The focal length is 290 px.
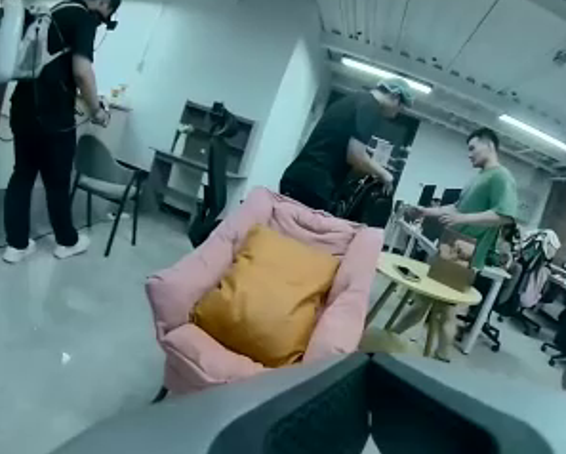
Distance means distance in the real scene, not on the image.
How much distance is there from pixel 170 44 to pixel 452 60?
3.381 meters

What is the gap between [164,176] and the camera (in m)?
3.165

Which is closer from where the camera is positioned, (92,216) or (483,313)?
(483,313)

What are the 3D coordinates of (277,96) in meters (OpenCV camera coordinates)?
(-0.101, -1.381, 2.940)

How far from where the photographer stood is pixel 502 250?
178.5 centimetres

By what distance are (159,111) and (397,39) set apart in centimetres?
291.2

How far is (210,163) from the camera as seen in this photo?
1.627 metres

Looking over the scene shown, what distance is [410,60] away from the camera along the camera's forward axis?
3119 mm

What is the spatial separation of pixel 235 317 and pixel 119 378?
73.0cm

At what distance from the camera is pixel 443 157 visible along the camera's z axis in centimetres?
403.5

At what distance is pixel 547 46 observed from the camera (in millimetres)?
1589

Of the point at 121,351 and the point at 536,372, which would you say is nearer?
the point at 121,351

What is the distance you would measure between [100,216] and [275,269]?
228.0cm

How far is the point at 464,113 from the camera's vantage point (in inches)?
141.27

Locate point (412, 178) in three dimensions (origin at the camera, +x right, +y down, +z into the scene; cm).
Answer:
(202.1, -77.5, 418.3)

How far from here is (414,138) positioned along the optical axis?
13.613 feet

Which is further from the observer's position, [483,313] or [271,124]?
[271,124]

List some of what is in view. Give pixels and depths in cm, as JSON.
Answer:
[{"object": "armchair", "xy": [187, 329], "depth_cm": 82.4}]
